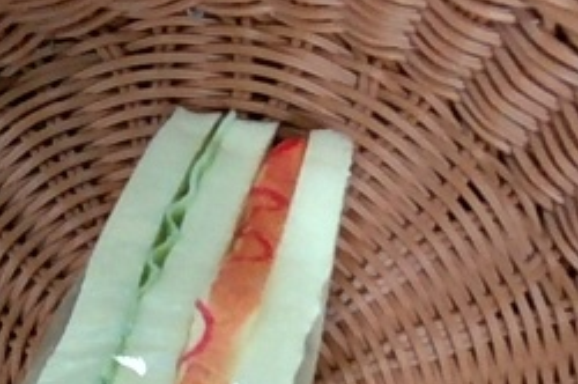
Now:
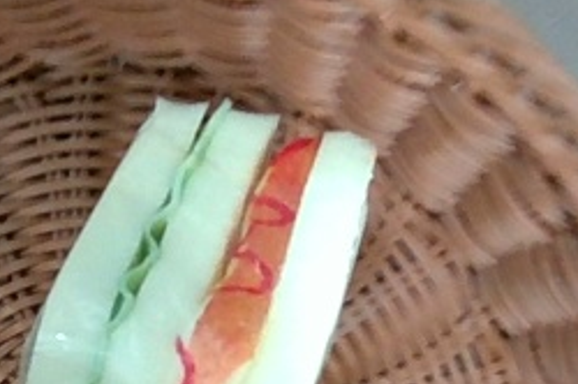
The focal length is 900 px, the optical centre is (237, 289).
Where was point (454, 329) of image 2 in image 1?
[523, 267]
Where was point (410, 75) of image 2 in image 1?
[488, 13]
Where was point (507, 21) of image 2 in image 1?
out of view
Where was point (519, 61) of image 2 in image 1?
out of view
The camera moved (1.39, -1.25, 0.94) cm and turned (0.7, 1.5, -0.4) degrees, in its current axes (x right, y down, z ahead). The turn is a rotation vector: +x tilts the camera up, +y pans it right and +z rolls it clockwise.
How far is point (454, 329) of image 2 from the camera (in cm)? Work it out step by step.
Same point in image 1: (523, 267)
Lens distortion: small
Corrected for the turn = (523, 267) rotated by (-0.7, -1.5, 0.4) degrees = (497, 280)
Disparity in y = 280 - 329 = -49 px
Pixels from centre = 280 - 289 = -9 px
Depth = (focal length · move down - pixels from centre · move ahead) / disparity = (900 · (-1.25) - (-9) · 0.94) / (-49) = (-1125 - (-8.46)) / (-49) = -1116.54 / (-49) = 22.8 cm
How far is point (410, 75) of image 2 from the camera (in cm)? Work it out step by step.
Same point in image 1: (488, 13)
Lens distortion: small
Corrected for the turn = (488, 13) rotated by (-0.7, -1.5, 0.4) degrees = (464, 29)
Disparity in x = 464 - 410 = 54 px
Pixels from centre = 464 - 237 = 227 px
Depth = (focal length · move right - pixels from centre · move ahead) / disparity = (900 · 1.39 - 227 · 0.94) / 54 = (1251 - 213.38) / 54 = 1037.62 / 54 = 19.2 cm
